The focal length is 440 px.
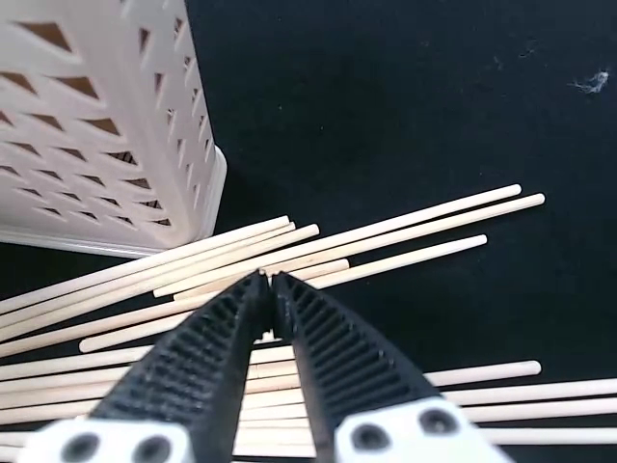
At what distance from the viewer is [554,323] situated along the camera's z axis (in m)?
0.194

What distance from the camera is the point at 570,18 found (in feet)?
0.937

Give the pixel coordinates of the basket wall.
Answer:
[88, 145]

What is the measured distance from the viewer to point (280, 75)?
269mm

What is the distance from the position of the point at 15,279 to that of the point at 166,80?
0.442 ft

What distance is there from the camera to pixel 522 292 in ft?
0.660

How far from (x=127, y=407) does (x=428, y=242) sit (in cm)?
16.3

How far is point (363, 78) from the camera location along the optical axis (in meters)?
0.266

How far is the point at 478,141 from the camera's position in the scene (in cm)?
24.2

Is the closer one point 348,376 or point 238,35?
point 348,376

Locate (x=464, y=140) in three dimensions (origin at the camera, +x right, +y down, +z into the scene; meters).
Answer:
(0.089, -0.047, 0.242)

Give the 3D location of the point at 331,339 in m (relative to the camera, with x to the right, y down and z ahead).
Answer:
(0.007, 0.027, 0.104)

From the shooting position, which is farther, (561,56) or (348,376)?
(561,56)

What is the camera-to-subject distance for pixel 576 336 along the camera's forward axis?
0.191m

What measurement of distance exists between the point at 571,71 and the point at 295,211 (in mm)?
190

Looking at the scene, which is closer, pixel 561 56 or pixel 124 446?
pixel 124 446

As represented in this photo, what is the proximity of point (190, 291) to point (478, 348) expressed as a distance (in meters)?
0.130

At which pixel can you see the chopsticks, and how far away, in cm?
[386, 232], 21.6 cm

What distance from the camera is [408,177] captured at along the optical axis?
0.762 feet
